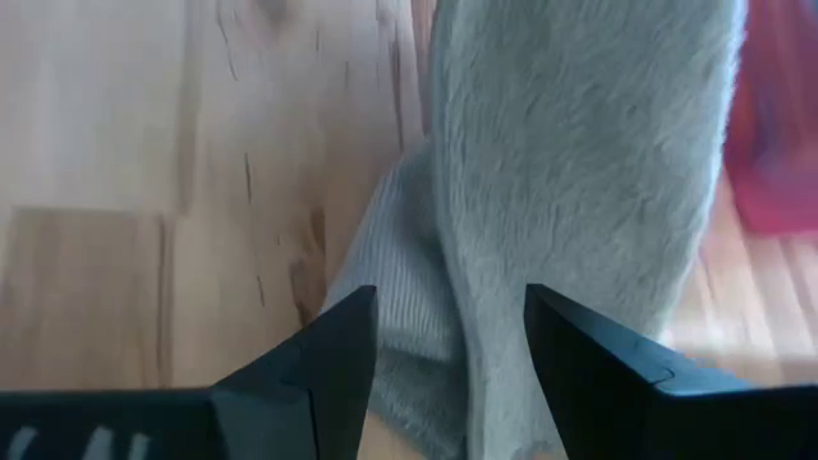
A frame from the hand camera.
How far across, left or right, is the grey towel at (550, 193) from the jaws? [centimeters] Number only. Positive means right.
+3.6
How much further along its pointing direction must the tool tip go to reach the level of the grey towel? [centimeters] Number only.
4.5
In the gripper's own coordinates, how far up or down is the grey towel from its approach axis? [centimeters] Number only. Count up as positive.
+1.7
